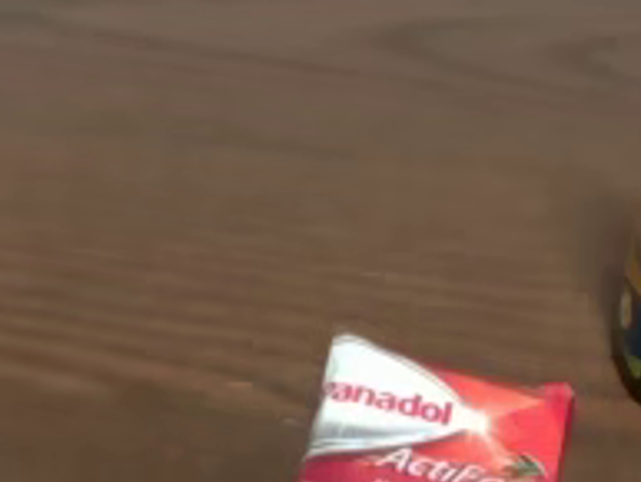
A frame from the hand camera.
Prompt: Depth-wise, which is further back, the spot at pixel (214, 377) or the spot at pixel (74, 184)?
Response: The spot at pixel (74, 184).

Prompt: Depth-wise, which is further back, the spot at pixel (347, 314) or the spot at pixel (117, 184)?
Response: The spot at pixel (117, 184).

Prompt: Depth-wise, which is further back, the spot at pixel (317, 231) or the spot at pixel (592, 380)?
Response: The spot at pixel (317, 231).

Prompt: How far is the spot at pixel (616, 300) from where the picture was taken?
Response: 0.373 m.

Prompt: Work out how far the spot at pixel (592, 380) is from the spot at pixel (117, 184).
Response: 0.198 m.

